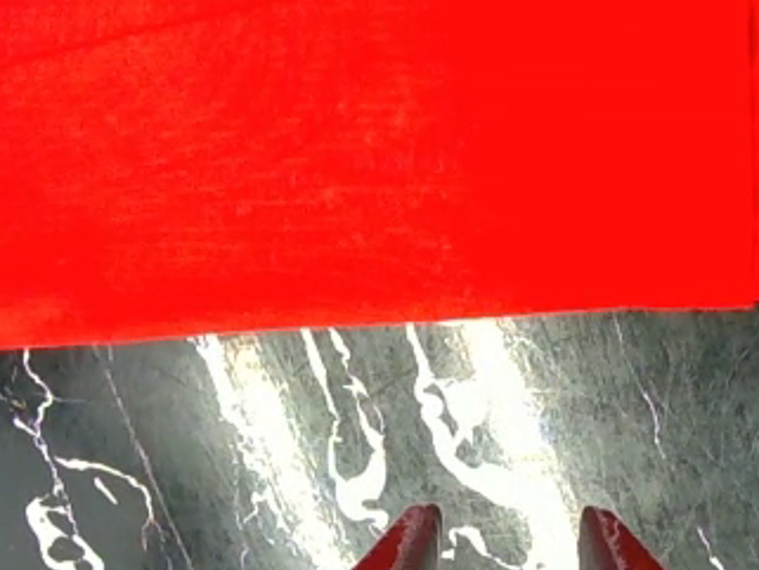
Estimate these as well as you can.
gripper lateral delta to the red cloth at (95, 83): Left by 119 millimeters
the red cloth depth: 265 millimeters
